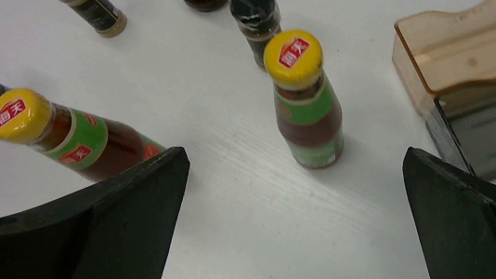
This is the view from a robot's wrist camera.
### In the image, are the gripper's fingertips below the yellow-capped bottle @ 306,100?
Yes.

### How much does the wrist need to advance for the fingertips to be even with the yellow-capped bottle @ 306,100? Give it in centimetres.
6.4 centimeters in the pointing direction.

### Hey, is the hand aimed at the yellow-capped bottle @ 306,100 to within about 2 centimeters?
No.

